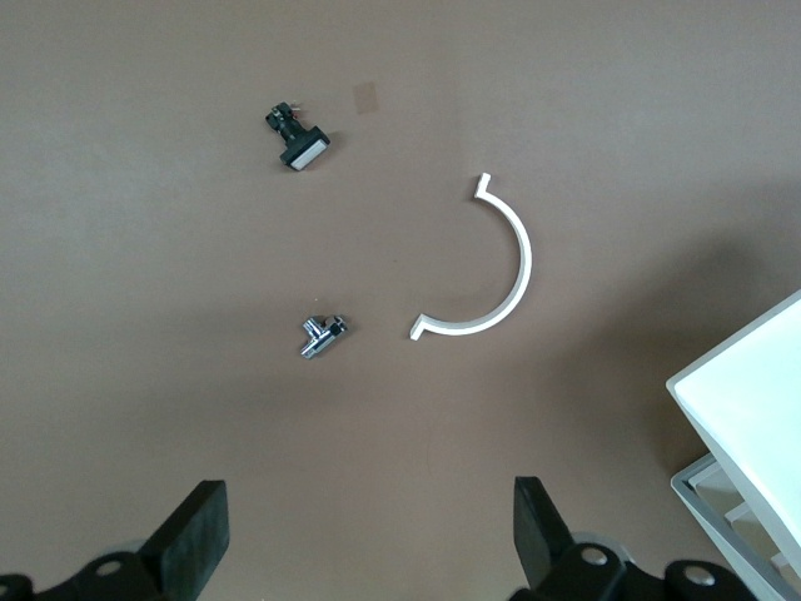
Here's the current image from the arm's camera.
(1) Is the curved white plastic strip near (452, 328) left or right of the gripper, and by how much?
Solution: I'd say 2.5 in to the right.
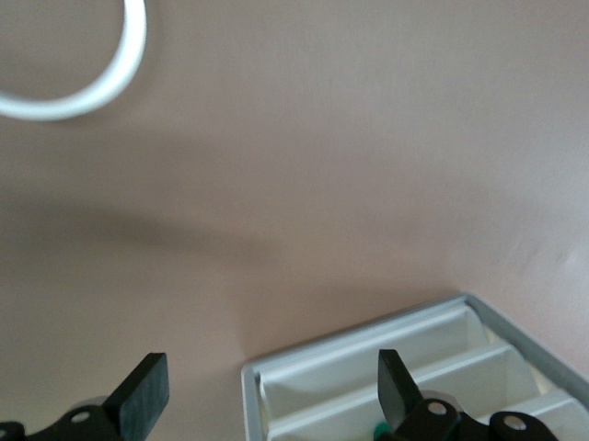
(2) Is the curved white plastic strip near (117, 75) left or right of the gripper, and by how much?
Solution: I'd say 5.0 in to the left.
